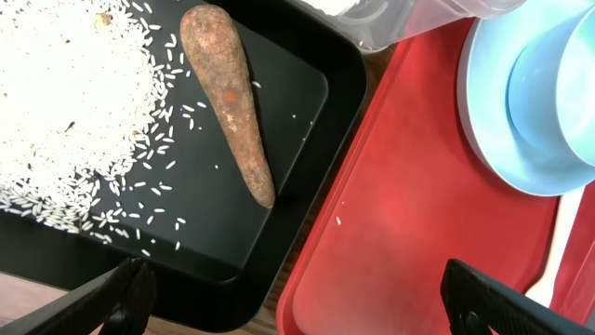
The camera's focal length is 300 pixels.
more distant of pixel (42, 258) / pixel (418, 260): pixel (418, 260)
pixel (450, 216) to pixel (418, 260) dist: 4.5 cm
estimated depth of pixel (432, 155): 24.0 cm
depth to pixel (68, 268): 16.6 cm
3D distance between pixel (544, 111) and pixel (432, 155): 8.0 cm
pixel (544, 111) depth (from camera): 21.3 cm
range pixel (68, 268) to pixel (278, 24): 18.4 cm
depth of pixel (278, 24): 18.1 cm
